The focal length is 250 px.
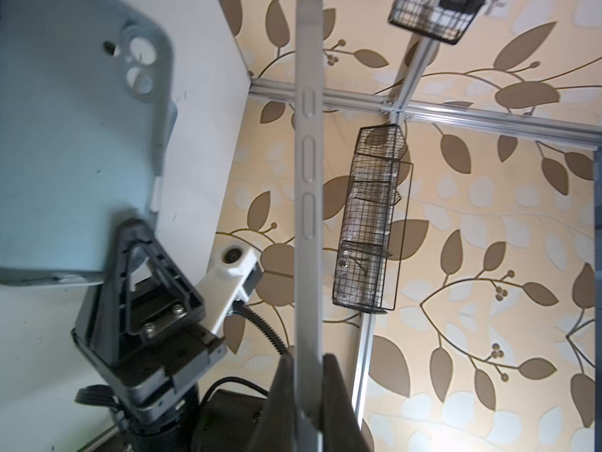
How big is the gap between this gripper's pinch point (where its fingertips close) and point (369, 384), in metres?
0.604

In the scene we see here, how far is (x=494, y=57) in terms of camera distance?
0.502 m

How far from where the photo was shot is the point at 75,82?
5.34 inches

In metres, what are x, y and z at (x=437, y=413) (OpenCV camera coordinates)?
(0.317, 0.406, 0.570)

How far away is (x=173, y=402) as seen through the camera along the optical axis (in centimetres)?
16.4

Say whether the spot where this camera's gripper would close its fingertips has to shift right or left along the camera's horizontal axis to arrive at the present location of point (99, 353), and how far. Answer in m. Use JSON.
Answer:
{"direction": "left", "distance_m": 0.125}

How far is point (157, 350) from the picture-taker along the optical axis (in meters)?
0.171

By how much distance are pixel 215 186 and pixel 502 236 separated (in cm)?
71.8

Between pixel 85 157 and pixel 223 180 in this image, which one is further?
pixel 223 180

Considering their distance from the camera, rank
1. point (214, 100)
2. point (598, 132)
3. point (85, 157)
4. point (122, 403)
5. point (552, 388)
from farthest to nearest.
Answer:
point (598, 132), point (552, 388), point (214, 100), point (122, 403), point (85, 157)

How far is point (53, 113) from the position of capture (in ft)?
0.422

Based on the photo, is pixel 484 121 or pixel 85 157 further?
pixel 484 121

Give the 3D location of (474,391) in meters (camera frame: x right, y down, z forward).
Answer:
(0.405, 0.360, 0.570)

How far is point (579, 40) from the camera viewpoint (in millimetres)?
436

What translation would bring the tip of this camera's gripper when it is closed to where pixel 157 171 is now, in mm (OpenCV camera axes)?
(-96, -84, 75)

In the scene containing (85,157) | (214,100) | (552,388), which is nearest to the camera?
(85,157)

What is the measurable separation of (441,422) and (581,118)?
76.8 centimetres

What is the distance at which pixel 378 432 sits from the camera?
574 millimetres

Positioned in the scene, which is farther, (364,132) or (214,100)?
(364,132)

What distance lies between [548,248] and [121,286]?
0.860m

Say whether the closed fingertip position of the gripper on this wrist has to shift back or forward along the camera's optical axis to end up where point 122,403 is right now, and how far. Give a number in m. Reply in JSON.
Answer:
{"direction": "forward", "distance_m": 0.071}

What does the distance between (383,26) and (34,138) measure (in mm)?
574

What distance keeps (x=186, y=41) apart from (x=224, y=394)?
47.6cm

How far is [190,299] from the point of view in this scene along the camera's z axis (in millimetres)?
197

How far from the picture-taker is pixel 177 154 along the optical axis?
1.447ft

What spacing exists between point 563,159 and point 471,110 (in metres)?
0.275

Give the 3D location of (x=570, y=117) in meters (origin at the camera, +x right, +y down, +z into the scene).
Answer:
(0.671, -0.252, 0.603)
